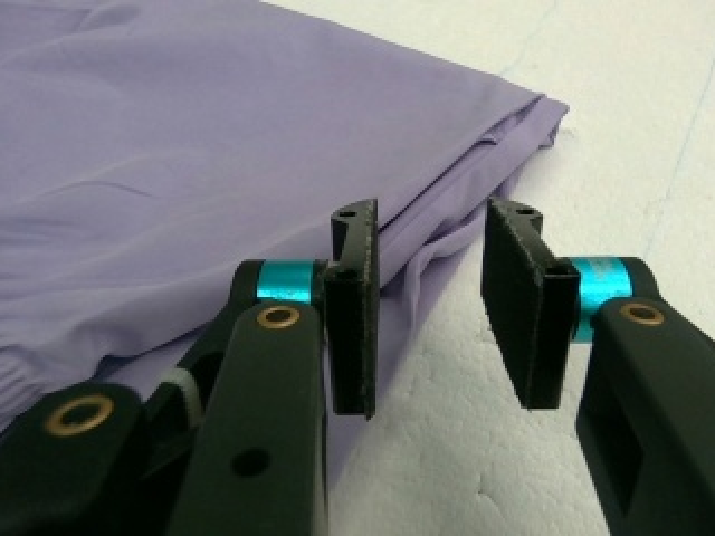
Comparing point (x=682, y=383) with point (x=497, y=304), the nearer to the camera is point (x=682, y=383).
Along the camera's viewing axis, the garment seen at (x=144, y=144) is one hundred eighty-two millimetres out.
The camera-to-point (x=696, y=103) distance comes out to one hundred seventy-one millimetres.
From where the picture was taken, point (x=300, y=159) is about one hundred seventy-one millimetres away.
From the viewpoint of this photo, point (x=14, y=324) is one hundred thirty-five millimetres away.
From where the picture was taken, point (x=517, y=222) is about ninety-eight millimetres away.
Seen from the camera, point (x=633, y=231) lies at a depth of one hundred forty-five millimetres.
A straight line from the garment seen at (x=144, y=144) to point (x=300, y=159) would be fifty-nine millimetres long.
